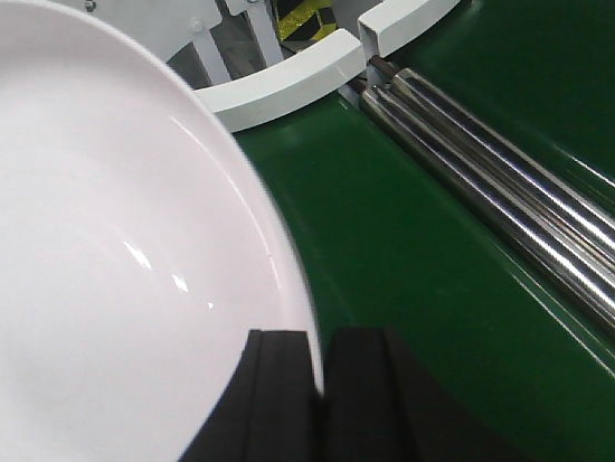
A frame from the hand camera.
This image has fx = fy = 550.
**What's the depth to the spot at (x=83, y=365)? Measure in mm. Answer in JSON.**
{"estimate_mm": 172}

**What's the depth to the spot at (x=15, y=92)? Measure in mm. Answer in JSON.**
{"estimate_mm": 157}

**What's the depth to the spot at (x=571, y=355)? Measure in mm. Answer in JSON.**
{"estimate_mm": 361}

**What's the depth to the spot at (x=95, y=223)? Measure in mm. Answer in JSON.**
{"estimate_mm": 166}

